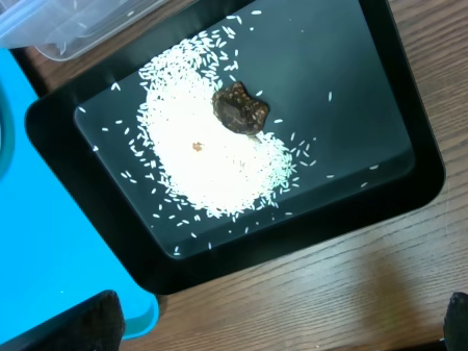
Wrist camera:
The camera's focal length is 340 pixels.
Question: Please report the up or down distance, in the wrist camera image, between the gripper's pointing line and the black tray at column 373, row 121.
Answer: Up: 0.9 cm

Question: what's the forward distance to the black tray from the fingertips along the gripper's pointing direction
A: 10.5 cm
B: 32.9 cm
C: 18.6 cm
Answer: C

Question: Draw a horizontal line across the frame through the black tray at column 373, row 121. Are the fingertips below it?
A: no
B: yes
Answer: B

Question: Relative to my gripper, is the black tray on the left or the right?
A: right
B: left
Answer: A

